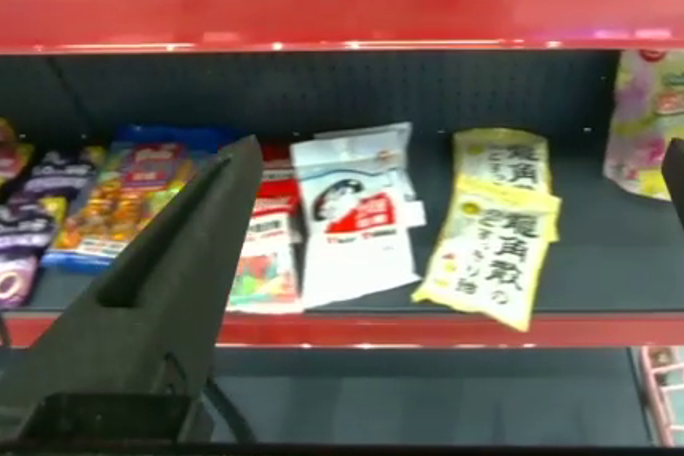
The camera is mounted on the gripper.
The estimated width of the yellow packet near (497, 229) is 124 millimetres.
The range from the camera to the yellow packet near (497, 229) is 652 millimetres.
